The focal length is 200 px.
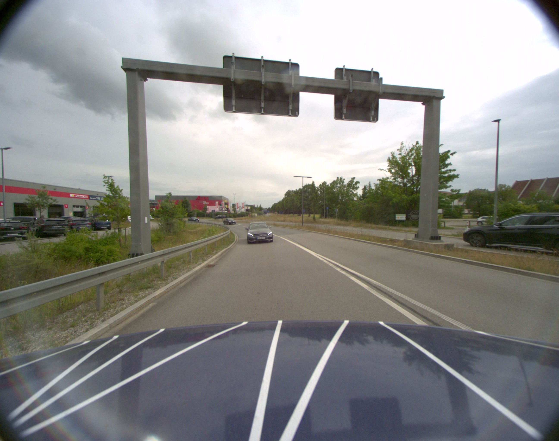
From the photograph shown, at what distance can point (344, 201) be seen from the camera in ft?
120

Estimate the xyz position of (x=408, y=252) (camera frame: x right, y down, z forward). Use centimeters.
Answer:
(555, 127, 849)

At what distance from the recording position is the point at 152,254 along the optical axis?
731cm

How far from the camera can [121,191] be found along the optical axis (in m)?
16.7

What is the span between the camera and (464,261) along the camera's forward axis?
6.49m

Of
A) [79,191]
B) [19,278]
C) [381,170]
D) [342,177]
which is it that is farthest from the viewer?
[79,191]

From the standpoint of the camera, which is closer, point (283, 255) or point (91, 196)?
point (283, 255)

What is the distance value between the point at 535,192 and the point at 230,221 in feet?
347

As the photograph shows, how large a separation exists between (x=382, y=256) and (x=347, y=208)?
29.8 m

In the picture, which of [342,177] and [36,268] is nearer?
[36,268]

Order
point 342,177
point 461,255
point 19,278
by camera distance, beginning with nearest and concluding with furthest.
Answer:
point 461,255 < point 19,278 < point 342,177

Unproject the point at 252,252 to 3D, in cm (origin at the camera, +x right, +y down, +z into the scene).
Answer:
(-153, 160, 1046)

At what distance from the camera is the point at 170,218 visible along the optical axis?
26.8 metres

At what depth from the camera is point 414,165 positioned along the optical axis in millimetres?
22737

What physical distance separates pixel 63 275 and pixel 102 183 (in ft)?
28.2

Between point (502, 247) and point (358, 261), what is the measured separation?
658cm

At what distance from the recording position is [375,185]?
109ft

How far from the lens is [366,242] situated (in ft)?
37.5

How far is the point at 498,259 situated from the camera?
263 inches

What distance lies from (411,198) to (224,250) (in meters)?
21.1

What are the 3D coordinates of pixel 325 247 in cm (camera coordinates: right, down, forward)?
(251, 139, 1103)

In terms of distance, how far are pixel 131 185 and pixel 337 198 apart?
113ft

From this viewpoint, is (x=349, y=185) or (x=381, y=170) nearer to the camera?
(x=381, y=170)
